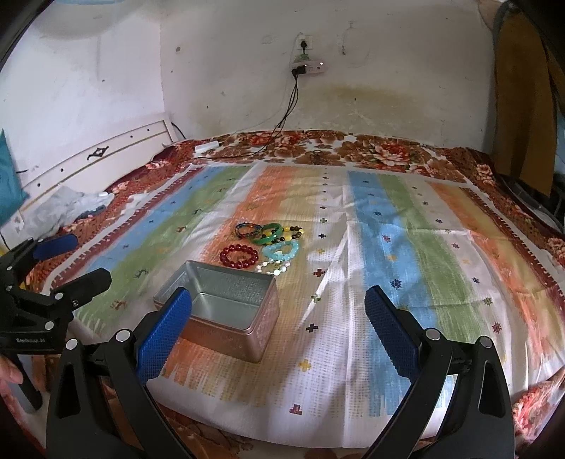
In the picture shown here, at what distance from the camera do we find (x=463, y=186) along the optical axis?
695 millimetres

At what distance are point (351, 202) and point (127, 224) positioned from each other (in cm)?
65.0

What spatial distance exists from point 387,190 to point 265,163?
50.3 cm

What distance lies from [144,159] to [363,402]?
138.0 cm

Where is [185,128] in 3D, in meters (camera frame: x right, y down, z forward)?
(-0.648, -0.693, 1.245)

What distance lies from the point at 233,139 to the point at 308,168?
0.58 m

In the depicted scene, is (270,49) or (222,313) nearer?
(222,313)

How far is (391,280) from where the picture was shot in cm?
33.1

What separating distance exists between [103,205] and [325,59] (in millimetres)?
1212

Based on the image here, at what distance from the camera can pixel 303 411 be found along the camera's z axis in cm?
16.4

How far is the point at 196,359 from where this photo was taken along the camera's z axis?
0.733 ft

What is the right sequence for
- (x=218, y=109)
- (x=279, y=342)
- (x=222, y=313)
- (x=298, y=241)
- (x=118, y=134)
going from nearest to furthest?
1. (x=279, y=342)
2. (x=222, y=313)
3. (x=298, y=241)
4. (x=118, y=134)
5. (x=218, y=109)

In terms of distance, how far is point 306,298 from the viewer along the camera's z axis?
31.1cm

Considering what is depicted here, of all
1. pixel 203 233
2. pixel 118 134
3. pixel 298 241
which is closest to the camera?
pixel 298 241

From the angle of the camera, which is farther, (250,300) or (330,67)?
(330,67)

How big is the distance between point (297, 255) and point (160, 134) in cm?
128.9

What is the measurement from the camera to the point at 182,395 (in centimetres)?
17.9

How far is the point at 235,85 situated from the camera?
1023 millimetres

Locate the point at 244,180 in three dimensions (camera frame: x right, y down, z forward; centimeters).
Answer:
(-12.7, -17.6, 73.3)

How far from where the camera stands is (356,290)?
322mm

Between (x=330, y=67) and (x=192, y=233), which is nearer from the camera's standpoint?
(x=192, y=233)

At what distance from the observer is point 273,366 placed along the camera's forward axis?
21.7 centimetres

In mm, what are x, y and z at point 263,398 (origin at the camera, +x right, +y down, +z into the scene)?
(-19, 176, 179)
